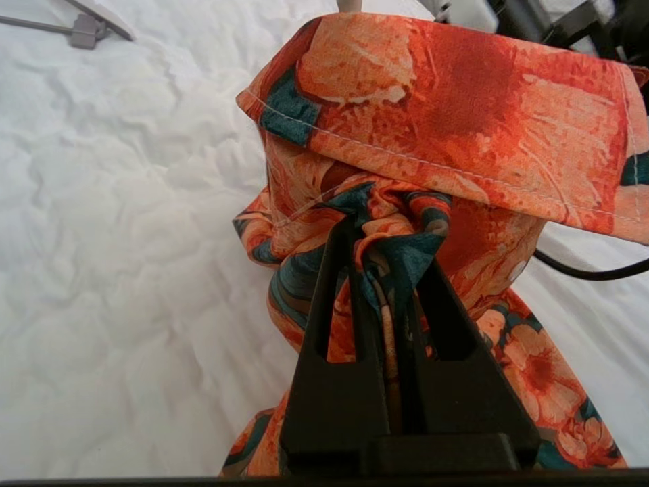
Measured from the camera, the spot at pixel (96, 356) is 37.0 centimetres away.
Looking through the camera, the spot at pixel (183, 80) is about 59.6 centimetres away.
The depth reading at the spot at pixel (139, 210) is 44.8 centimetres.
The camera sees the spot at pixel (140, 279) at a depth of 41.2 centimetres.
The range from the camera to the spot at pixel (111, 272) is 41.0 centimetres.
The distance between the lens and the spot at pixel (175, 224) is 44.8 centimetres.
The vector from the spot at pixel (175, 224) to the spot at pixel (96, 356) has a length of 14.4 centimetres.
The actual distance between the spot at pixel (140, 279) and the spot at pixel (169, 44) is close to 39.6 centimetres.
